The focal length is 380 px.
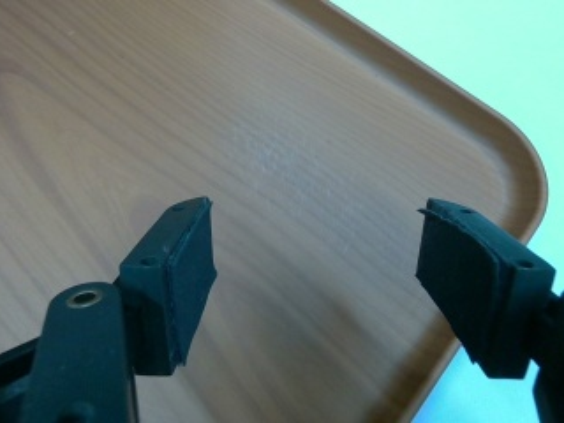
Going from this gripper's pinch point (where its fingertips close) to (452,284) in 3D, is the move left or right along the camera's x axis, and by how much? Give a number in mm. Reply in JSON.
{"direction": "right", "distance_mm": 29}

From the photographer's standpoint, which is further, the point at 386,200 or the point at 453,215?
the point at 386,200

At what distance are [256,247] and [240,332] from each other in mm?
29

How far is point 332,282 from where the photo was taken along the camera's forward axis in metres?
0.13

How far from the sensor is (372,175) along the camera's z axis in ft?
0.49

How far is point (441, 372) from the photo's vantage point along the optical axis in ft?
0.38

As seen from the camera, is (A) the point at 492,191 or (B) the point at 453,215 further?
(A) the point at 492,191

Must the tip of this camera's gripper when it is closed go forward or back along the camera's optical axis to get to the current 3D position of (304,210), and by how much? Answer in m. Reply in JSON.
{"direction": "forward", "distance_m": 0.031}

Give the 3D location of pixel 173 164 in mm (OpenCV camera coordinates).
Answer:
(-42, -18, 149)

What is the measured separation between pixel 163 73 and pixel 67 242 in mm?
81

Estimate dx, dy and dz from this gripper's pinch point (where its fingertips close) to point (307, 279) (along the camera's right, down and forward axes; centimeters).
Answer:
(0.0, 1.7, 2.2)

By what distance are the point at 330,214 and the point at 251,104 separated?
0.191 ft

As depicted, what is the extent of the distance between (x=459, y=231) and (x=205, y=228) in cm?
5.8

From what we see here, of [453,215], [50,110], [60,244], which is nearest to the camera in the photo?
[453,215]

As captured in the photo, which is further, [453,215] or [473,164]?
[473,164]

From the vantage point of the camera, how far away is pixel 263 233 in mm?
140

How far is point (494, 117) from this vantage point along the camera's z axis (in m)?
0.15

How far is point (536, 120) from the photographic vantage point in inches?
6.60

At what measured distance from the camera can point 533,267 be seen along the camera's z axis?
69 millimetres

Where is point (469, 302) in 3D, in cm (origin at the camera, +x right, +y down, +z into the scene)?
(3.9, 1.9, 8.0)

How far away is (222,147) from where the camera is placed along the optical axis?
0.15 m

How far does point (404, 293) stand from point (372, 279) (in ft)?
0.04

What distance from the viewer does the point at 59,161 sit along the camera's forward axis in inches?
5.79

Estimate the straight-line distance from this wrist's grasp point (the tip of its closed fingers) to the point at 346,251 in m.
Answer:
0.03

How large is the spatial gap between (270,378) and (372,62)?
0.14m

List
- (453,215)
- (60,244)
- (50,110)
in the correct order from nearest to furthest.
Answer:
(453,215), (60,244), (50,110)

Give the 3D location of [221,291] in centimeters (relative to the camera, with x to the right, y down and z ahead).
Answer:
(-2.1, 2.7, 13.1)
